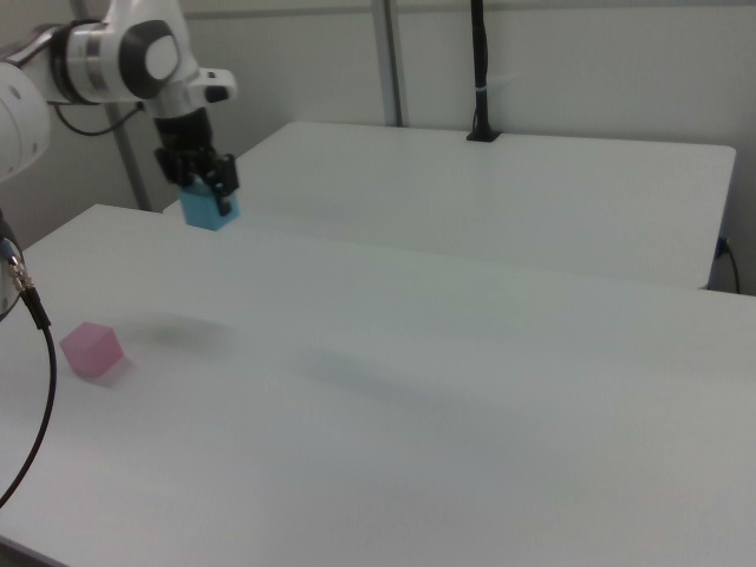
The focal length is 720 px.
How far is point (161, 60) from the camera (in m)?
0.891
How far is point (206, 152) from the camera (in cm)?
104.8
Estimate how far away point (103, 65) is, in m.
0.857
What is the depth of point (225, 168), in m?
1.047
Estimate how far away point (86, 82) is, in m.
0.875
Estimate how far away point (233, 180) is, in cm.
107.8
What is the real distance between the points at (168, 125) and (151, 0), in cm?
17.2
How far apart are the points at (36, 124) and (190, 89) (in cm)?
32.4
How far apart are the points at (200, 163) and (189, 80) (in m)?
0.129
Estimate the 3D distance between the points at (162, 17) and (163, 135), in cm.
17.2
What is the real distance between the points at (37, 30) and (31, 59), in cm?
6.1
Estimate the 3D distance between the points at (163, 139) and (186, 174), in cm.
8.3
